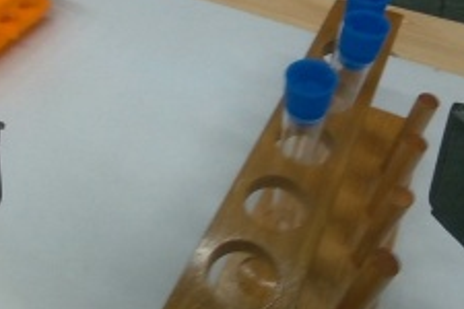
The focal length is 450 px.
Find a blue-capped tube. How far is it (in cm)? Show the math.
Pixel: (310, 77)
Endpoints: (286, 109), (327, 113)
Apparent size = sqrt((327 - 286)^2 + (113 - 109)^2) = 41 px
True size ≈ 1.3 cm
Distance from the camera = focal length * true size / apparent size = 450 * 1.3 / 41 = 14.3 cm
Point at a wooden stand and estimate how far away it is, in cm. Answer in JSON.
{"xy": [291, 266], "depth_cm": 14.2}
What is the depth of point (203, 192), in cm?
26.1
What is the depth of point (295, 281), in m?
0.14
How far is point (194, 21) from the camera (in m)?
0.38
